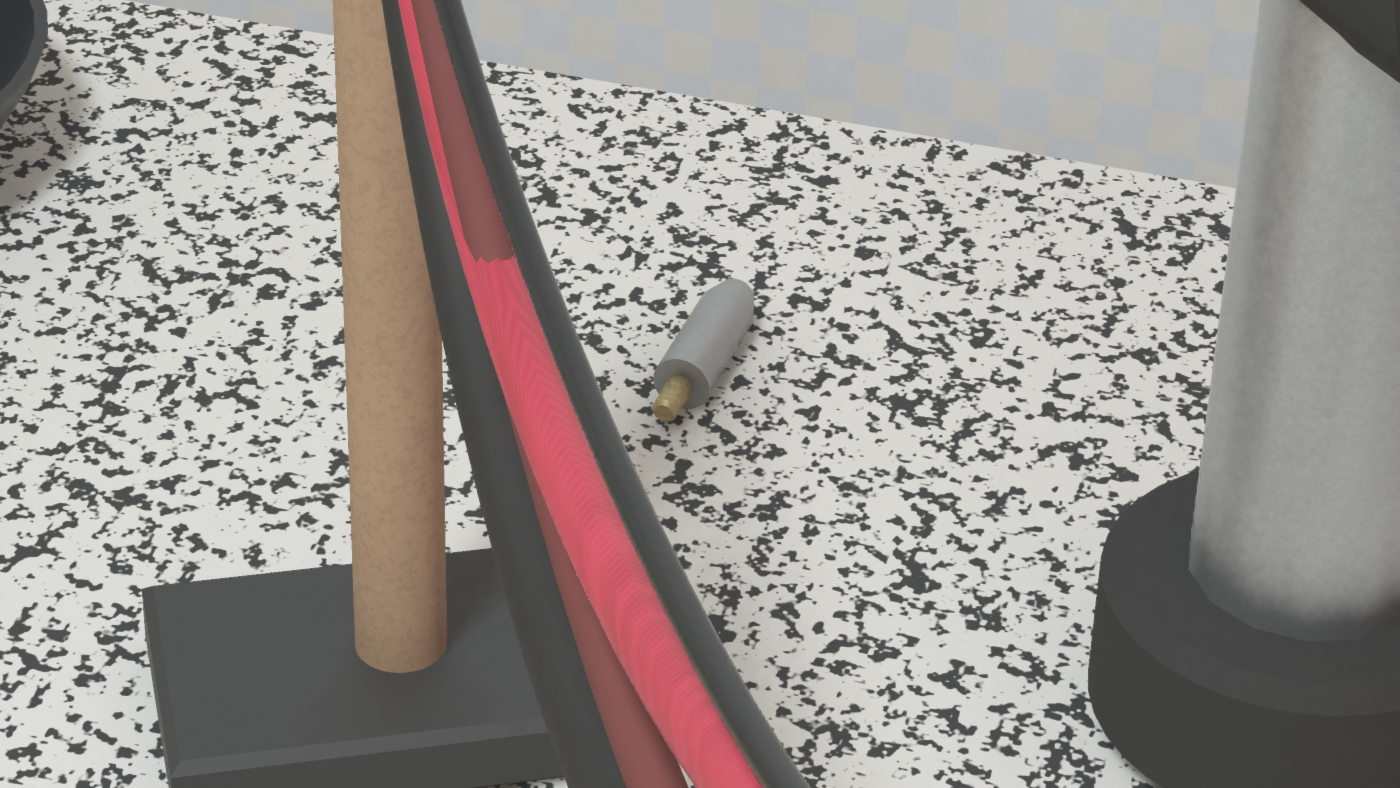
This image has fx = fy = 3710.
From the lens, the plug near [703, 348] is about 77.5 cm away.
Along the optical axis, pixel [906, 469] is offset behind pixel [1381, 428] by 12.4 cm.
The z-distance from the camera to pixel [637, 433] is 77.0 cm.
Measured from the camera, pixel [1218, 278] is 82.3 cm away.
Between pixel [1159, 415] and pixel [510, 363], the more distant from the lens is pixel [1159, 415].
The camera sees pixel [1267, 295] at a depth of 63.1 cm.
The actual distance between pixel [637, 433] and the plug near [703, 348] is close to 2.3 cm.
